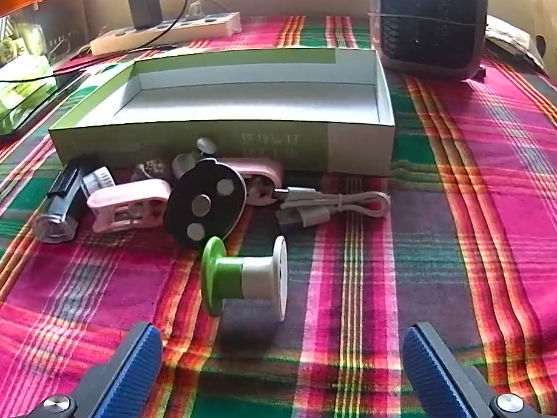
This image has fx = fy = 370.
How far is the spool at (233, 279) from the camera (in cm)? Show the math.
Real span ≈ 3.2 cm
Endpoints: (201, 279), (287, 279)
Span in pixels = 287 - 201 = 86 px
Distance from the camera = focal length · real span / span in pixels = 370 · 3.2 / 86 = 13.8 cm
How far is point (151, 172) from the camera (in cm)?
20.3
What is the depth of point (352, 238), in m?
0.18
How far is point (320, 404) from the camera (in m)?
0.12
